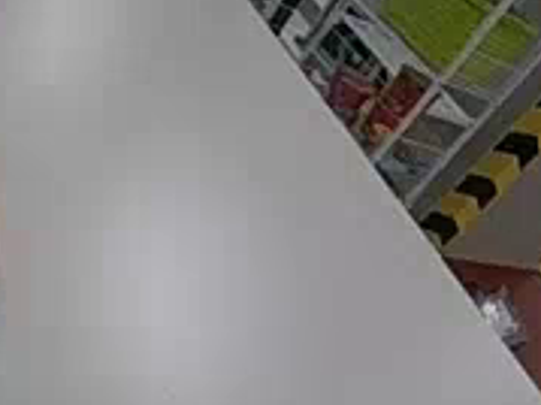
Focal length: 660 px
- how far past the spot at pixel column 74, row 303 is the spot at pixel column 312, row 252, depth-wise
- ~15.2 centimeters
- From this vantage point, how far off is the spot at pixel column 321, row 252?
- ~44.9 centimeters
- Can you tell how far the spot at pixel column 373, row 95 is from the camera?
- ~192.3 centimeters
